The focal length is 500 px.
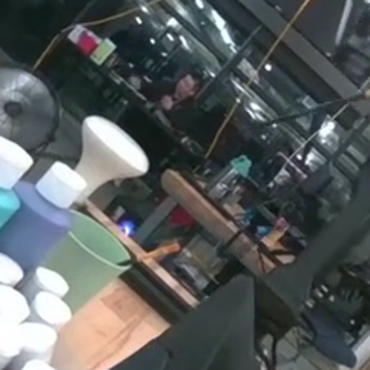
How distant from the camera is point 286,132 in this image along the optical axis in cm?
440.6

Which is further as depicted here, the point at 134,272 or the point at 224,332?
the point at 134,272

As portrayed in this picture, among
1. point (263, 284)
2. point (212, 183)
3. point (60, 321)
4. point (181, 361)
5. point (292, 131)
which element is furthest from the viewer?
point (292, 131)

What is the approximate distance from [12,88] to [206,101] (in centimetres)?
174.5

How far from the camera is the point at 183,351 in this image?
0.070 metres

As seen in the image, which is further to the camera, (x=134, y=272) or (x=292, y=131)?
(x=292, y=131)

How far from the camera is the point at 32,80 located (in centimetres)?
332.5

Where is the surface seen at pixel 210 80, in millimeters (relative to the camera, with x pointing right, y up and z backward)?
(252, 933, -4557)

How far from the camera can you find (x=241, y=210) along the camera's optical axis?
2.430m

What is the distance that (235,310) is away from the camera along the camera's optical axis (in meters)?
0.083

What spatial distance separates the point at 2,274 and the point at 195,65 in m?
4.392

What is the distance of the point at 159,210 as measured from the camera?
2263 millimetres

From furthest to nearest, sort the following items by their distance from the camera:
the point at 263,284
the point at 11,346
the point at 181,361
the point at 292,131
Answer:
the point at 292,131, the point at 263,284, the point at 11,346, the point at 181,361

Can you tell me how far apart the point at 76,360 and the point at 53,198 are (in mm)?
215

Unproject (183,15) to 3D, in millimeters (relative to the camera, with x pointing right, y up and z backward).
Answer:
(10, 1511, -4625)

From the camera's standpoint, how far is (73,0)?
4.761 meters

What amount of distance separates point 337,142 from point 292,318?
3853 millimetres

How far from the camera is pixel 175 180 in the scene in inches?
82.79

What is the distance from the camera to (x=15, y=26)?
4824 mm

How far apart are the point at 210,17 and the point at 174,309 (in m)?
4.196

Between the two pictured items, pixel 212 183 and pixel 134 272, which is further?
pixel 212 183

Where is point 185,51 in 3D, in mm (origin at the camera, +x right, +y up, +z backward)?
(23, 1192, -4604)

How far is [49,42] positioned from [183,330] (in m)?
4.943
